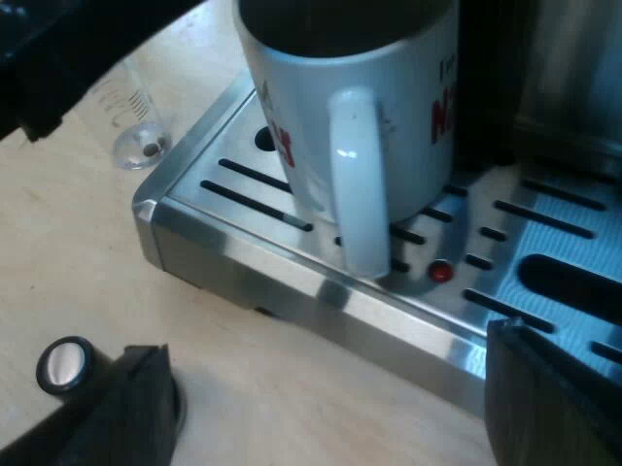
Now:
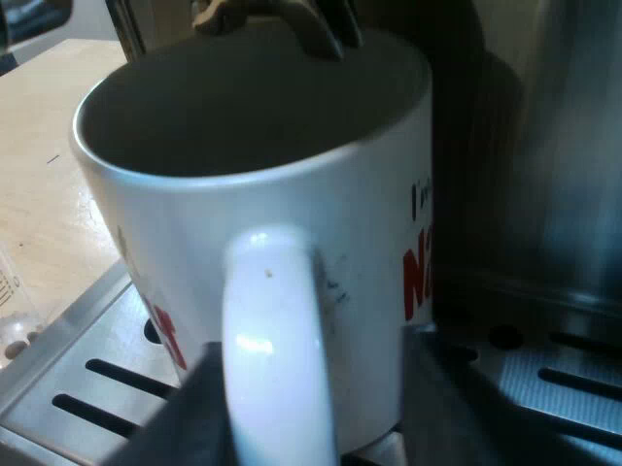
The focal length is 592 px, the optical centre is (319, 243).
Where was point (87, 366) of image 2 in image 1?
[220, 163]
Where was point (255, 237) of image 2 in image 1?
[345, 94]
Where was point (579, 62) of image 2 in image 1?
out of view
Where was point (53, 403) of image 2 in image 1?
[201, 185]
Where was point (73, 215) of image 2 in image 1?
[174, 40]
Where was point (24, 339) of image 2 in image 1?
[155, 142]
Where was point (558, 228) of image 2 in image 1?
[550, 81]
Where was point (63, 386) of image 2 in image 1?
[206, 175]
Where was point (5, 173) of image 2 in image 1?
out of view
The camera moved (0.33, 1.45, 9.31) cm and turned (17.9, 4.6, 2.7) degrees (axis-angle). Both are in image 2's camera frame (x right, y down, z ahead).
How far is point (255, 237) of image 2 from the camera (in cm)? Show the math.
In image 1: (345, 94)
Lens distortion: small
With the camera's turn undone = (345, 94) rotated by (-17.9, -4.6, -2.7) degrees = (294, 282)
Parallax in y = 282 - 237 = 45 px
Pixels from centre = 282 - 243 = 39 px
Depth = (focal length * move down - pixels from centre * move ahead) / parallax = (592 * 1.45 - 39 * 9.31) / 45 = (858.4 - 363.09) / 45 = 495.31 / 45 = 11.0 cm
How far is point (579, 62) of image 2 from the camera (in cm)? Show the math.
In image 1: out of view, so can't triangulate
Estimated depth ~ 15.2 cm
